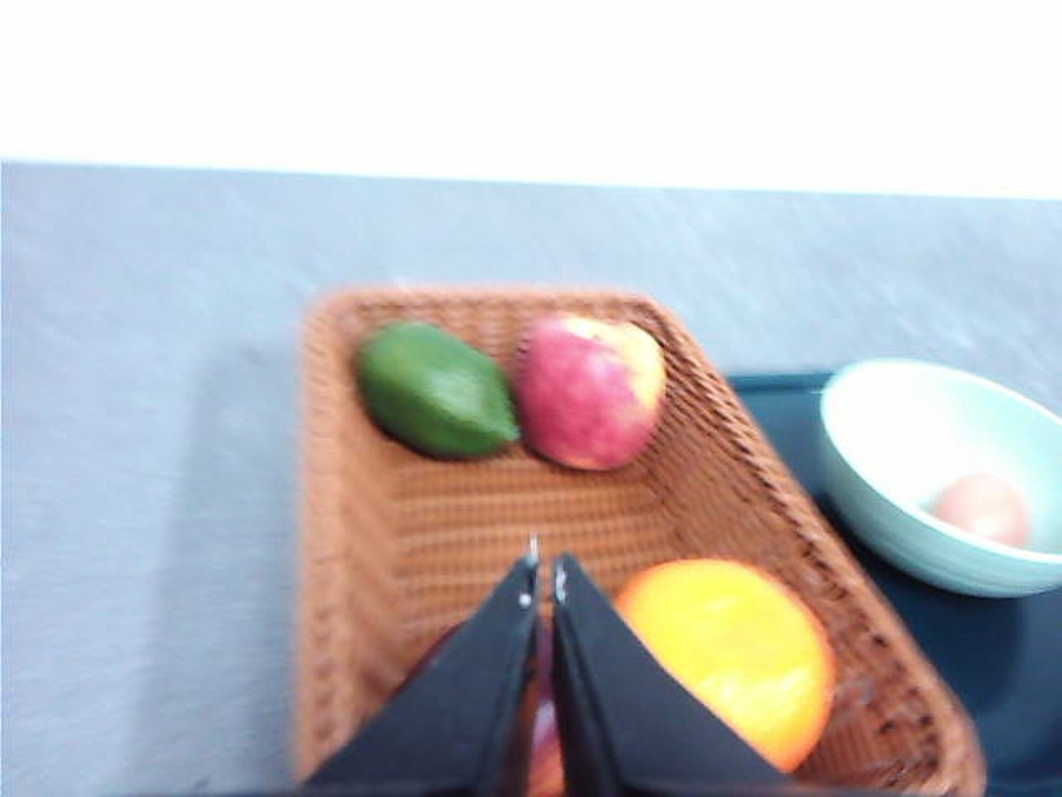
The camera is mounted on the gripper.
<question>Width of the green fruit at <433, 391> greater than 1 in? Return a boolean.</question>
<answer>True</answer>
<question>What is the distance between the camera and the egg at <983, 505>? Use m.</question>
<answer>0.387</answer>
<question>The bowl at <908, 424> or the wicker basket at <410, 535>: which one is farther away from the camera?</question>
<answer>bowl</answer>
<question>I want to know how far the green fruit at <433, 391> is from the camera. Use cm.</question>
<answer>34.4</answer>
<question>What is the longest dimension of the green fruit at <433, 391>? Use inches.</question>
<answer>3.3</answer>
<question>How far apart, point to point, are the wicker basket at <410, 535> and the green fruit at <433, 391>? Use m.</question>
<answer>0.065</answer>
